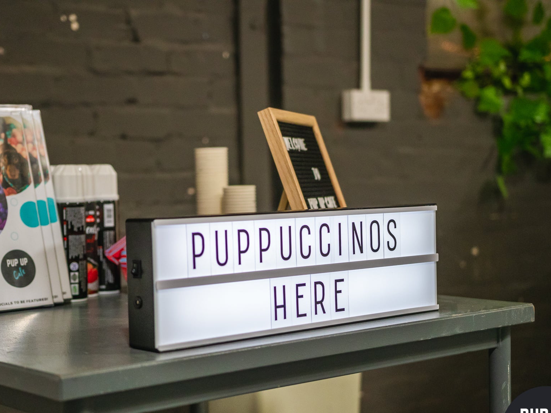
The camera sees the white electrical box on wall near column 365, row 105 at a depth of 254 centimeters.
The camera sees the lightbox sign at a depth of 134 centimeters.
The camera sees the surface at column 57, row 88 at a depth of 218 centimeters.
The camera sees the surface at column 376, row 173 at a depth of 260 centimeters.
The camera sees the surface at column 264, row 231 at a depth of 134 centimeters.
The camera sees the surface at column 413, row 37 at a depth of 264 centimeters.
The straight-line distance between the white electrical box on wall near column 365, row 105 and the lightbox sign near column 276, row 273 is 129 centimeters.
